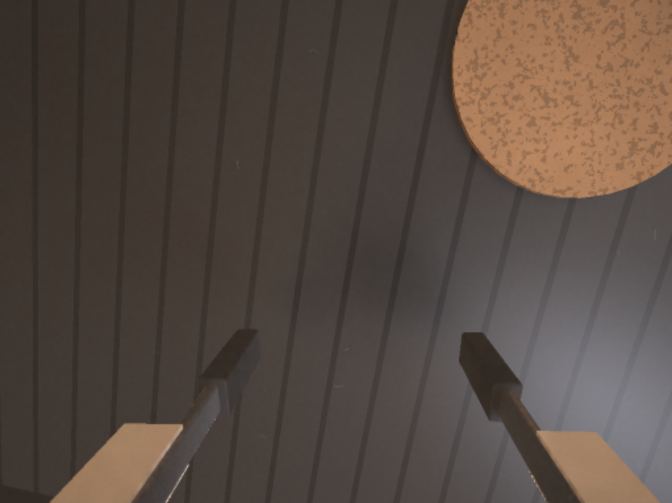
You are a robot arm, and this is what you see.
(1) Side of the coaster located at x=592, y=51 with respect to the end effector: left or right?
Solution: right
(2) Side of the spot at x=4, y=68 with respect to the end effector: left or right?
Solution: left
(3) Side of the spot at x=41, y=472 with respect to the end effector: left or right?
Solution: left
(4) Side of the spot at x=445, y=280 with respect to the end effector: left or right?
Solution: right
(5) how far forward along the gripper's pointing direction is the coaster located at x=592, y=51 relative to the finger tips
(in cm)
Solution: approximately 3.3 centimeters
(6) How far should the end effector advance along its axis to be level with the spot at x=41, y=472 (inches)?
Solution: approximately 1.2 inches
